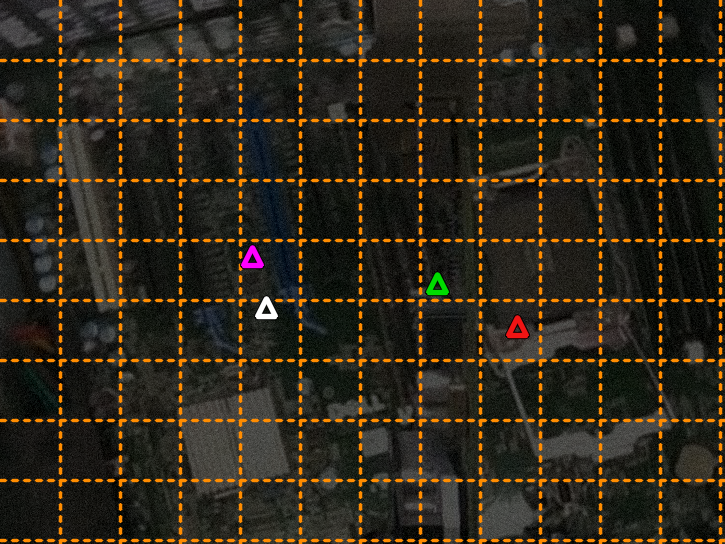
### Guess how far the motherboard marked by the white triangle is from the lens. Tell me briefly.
Roughly 362mm.

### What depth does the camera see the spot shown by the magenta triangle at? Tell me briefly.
About 364mm.

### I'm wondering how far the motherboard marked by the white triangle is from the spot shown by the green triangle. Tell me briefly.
It's about 81mm.

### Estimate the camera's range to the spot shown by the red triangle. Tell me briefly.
Its depth is about 357mm.

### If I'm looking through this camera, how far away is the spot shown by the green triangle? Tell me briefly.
It's about 359mm away.

